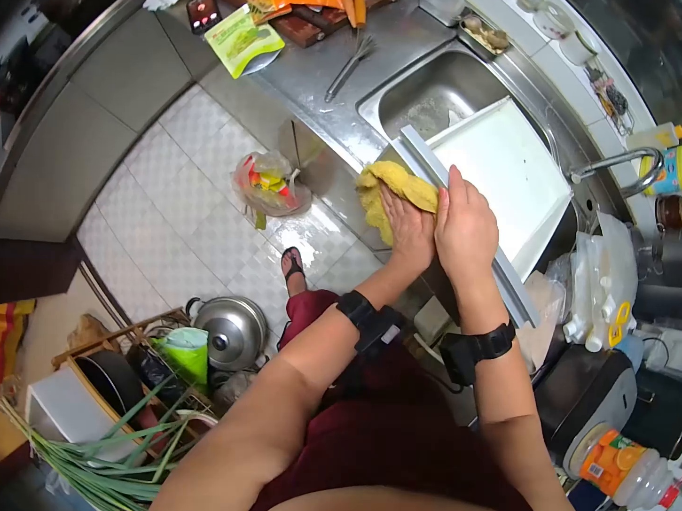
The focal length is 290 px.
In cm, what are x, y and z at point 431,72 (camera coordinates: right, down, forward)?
(23.3, -49.4, 64.1)

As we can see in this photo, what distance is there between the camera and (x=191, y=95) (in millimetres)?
1266

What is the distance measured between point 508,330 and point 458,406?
0.226 metres

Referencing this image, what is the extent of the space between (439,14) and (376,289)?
68.5cm

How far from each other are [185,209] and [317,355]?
4.042 feet

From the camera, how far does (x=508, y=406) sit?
285 mm

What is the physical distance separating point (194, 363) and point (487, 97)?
1275 mm

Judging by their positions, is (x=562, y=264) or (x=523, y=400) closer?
(x=523, y=400)

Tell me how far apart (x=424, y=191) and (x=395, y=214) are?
0.078 m

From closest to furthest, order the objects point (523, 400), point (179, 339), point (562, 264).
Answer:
point (523, 400) < point (562, 264) < point (179, 339)

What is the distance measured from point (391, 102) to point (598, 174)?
67.3 centimetres

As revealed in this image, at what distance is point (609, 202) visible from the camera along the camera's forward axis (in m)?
0.592

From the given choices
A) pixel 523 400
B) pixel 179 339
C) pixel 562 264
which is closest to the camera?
pixel 523 400

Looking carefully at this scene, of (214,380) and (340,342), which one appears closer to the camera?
(340,342)

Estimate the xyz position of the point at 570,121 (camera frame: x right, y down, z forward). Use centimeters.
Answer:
(62.1, -37.7, 54.6)

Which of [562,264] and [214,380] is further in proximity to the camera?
[214,380]

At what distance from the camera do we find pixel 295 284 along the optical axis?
1225 millimetres

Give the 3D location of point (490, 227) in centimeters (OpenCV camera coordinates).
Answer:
(18.0, -3.5, 31.7)

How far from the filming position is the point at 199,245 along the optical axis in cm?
128.0

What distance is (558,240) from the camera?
1.928ft

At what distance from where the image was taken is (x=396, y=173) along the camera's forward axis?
0.381 m

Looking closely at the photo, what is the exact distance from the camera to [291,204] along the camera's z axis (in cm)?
105.4

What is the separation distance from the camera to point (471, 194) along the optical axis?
12.91 inches
